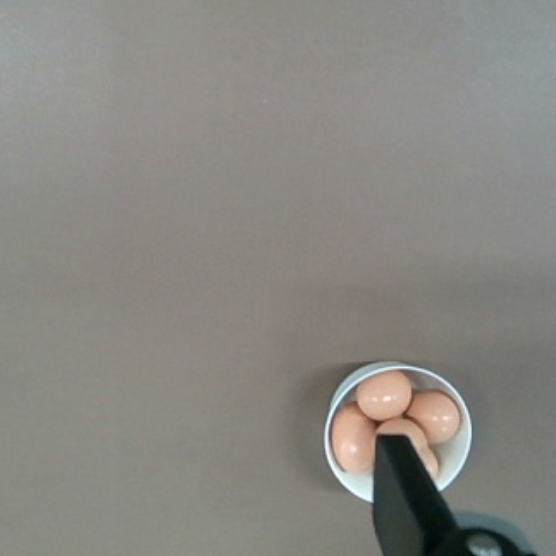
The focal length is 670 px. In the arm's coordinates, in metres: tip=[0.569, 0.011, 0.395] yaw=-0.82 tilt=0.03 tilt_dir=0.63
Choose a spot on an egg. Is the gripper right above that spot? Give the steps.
Egg: pixel (383, 396)
Spot straight below the gripper: (208, 239)
Error right in the image ≈ 0.134 m
Error up in the image ≈ -0.118 m
Image right, in the arm's axes = (cos(yaw), sin(yaw)) = (cos(-0.82), sin(-0.82)) = (0.682, -0.731)
Image up, in the arm's axes = (-sin(yaw), cos(yaw)) = (0.731, 0.682)
Move = error right × image right + error up × image up = 0.134 × (0.682, -0.731) + (-0.118) × (0.731, 0.682) = (0.005, -0.178) m
New position = tip + move = (0.569, 0.011) + (0.005, -0.178) = (0.574, -0.167) m
Length of the move = √(0.005² + (-0.178)²) = 0.178 m
Lined up (within 0.02 m)? 0.178 ≥ 0.02, so no
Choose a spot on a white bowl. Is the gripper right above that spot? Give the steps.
White bowl: pixel (451, 453)
Spot straight below the gripper: (208, 239)
Error right in the image ≈ 0.193 m
Error up in the image ≈ -0.169 m
Image right, in the arm's axes = (cos(yaw), sin(yaw)) = (cos(-0.82), sin(-0.82)) = (0.682, -0.731)
Image up, in the arm's axes = (-sin(yaw), cos(yaw)) = (0.731, 0.682)
Move = error right × image right + error up × image up = 0.193 × (0.682, -0.731) + (-0.169) × (0.731, 0.682) = (0.008, -0.256) m
New position = tip + move = (0.569, 0.011) + (0.008, -0.256) = (0.577, -0.245) m
Length of the move = √(0.008² + (-0.256)²) = 0.256 m
Lined up (within 0.02 m)? 0.256 ≥ 0.02, so no
